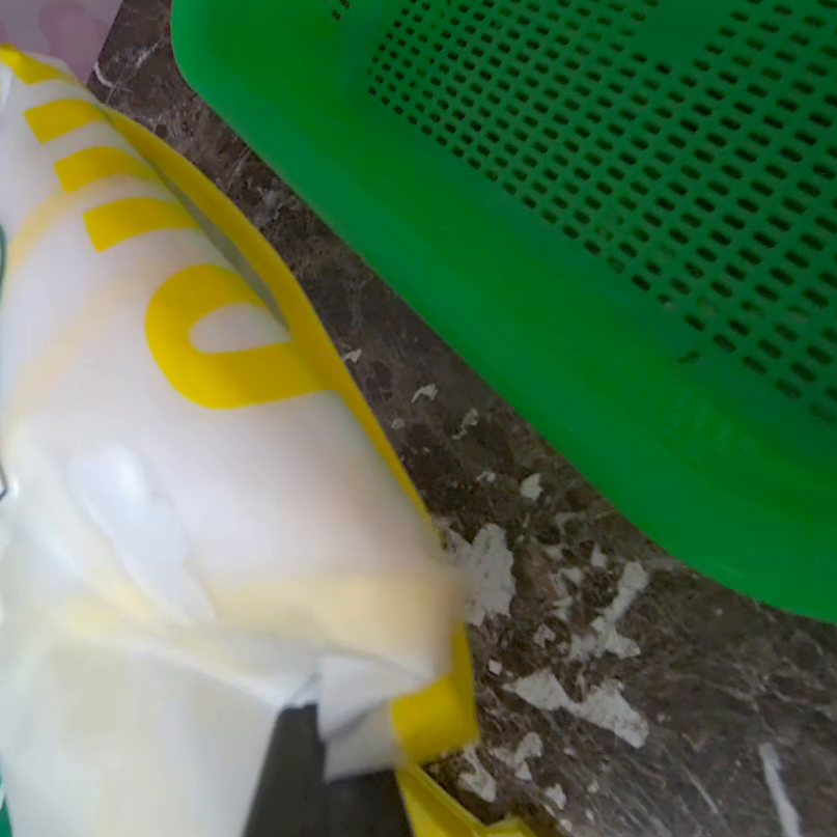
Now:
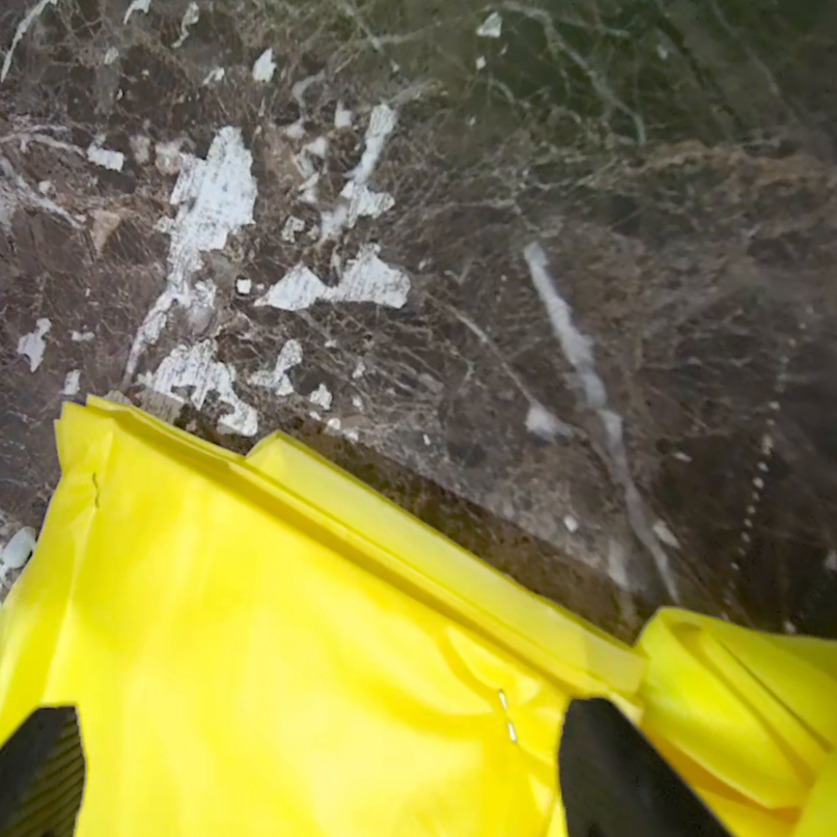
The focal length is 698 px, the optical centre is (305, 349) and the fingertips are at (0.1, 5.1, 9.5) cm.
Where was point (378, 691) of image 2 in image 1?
out of view
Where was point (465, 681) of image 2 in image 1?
out of view
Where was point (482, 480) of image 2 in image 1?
out of view
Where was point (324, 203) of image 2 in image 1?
[574, 626]
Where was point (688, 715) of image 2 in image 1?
out of view
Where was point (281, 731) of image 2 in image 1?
out of view
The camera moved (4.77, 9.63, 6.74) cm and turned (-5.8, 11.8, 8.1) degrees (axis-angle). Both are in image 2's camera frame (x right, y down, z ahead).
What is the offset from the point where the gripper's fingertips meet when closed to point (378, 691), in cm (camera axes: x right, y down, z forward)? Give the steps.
Match in image 1: out of view, so can't triangulate
Estimated depth ~ 17.4 cm
Right of the camera ~ 1.8 cm
Down from the camera ~ 7.9 cm
From the fingertips = (right, down, depth) - fingertips = (1.8, 7.9, 17.4) - (0.1, 5.1, 9.5) = (1.7, 2.8, 7.9) cm
Between the fingers? no
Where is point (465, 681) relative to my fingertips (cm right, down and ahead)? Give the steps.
Match in image 1: out of view, so can't triangulate
Estimated depth ~ 16.5 cm
Right of the camera ~ 3.8 cm
Down from the camera ~ 7.3 cm
From the fingertips = (right, down, depth) - fingertips = (3.8, 7.3, 16.5) - (0.1, 5.1, 9.5) = (3.7, 2.2, 7.0) cm
Between the fingers? no
